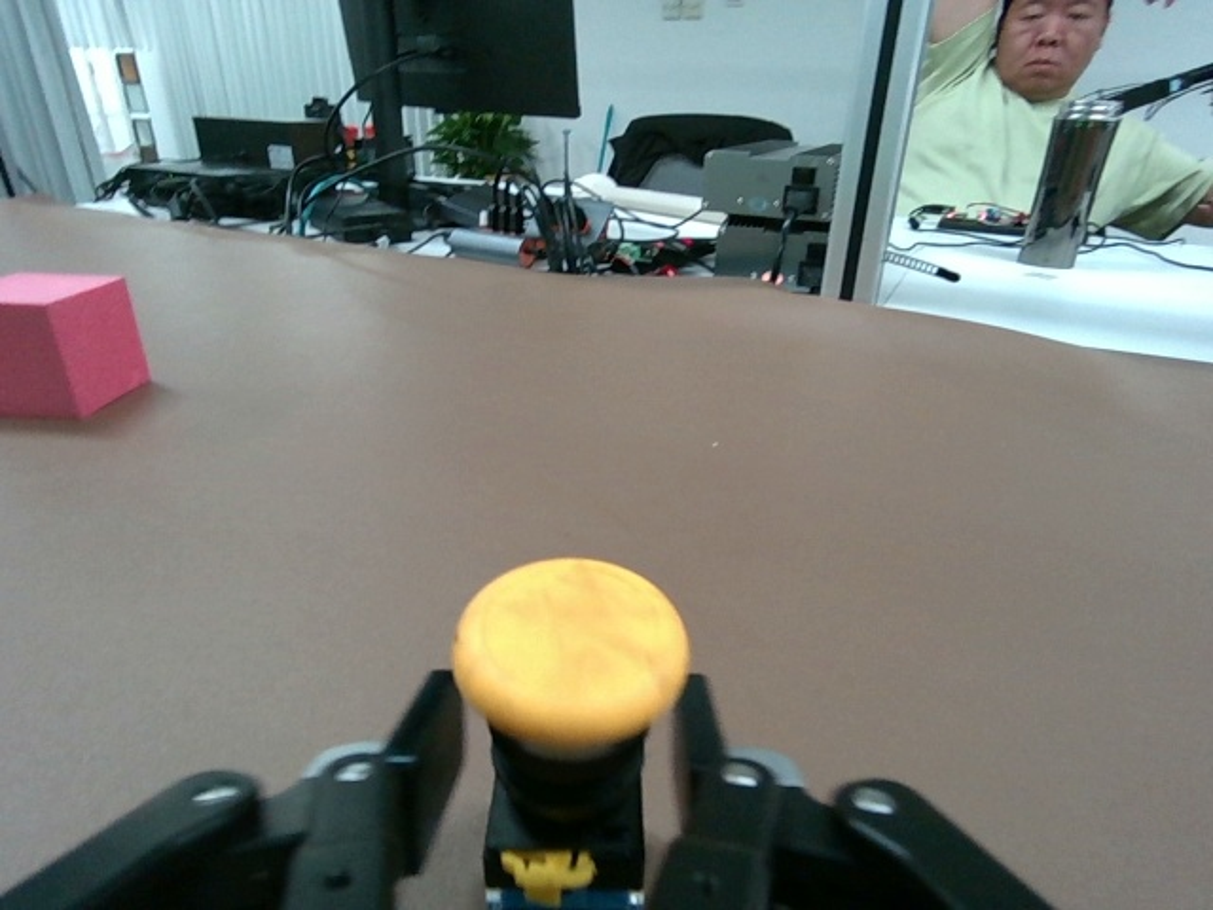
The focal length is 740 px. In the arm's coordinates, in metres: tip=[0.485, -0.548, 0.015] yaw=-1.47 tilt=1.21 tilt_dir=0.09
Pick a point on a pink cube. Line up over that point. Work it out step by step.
Pink cube: at (72, 355)
Spot straight below the gripper: (566, 814)
Offset right in the image ≈ -0.252 m
Offset up in the image ≈ 0.221 m
Image right, in the arm's axes = (cos(yaw), sin(yaw)) = (cos(-1.47), sin(-1.47)) = (0.101, -0.995)
Image up, in the arm's axes = (-sin(yaw), cos(yaw)) = (0.995, 0.101)
Move = offset right × image right + offset up × image up = -0.252 × (0.101, -0.995) + 0.221 × (0.995, 0.101) = (0.194, 0.273) m
Goal = tip + move = (0.485, -0.548) + (0.194, 0.273) = (0.679, -0.275) m
Distance to move = √(0.194² + 0.273²) = 0.335 m
Already lined up (within 0.02 m)? 0.335 ≥ 0.02, so no
